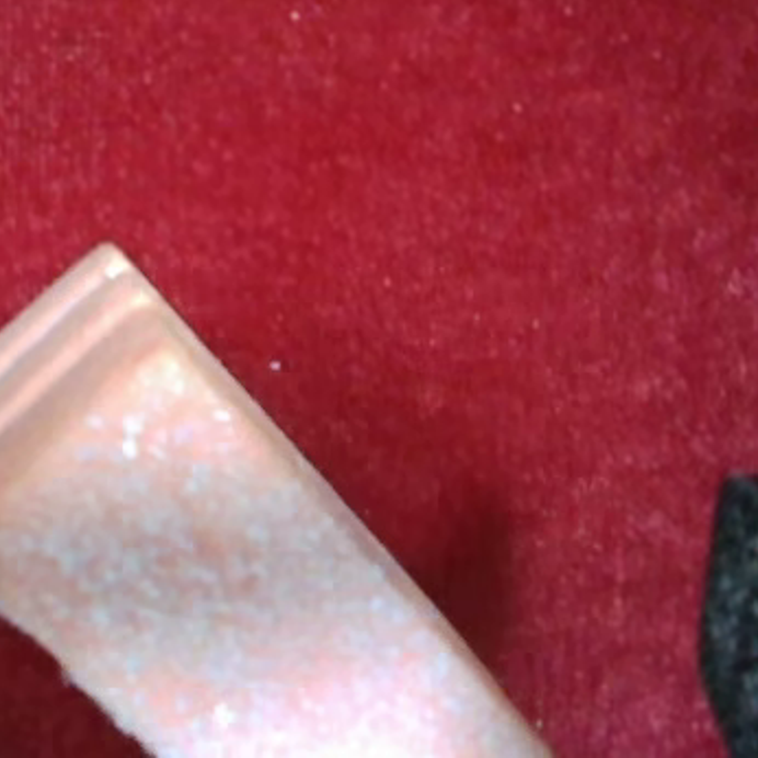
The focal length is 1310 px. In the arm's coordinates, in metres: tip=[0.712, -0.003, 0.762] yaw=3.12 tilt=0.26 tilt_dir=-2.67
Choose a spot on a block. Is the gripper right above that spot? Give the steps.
Block: at (152, 520)
Going straight down, the gripper lands at: (240, 579)
Error right in the picture ≈ -0.008 m
Error up in the picture ≈ 0.008 m
Picture right, in the arm's axes = (cos(yaw), sin(yaw)) = (cos(3.12), sin(3.12)) = (-1.000, 0.022)
Picture up, in the arm's axes = (-sin(yaw), cos(yaw)) = (-0.022, -1.000)
Move = error right * picture right + error up * picture up = -0.008 * (-1.000, 0.022) + 0.008 * (-0.022, -1.000) = (0.008, -0.008) m
New position = tip + move = (0.712, -0.003) + (0.008, -0.008) = (0.720, -0.011) m
Distance to move = sqrt(0.008^2 + (-0.008)^2) = 0.011 m
Lined up (within 0.02 m)? 0.011 < 0.02, so yes
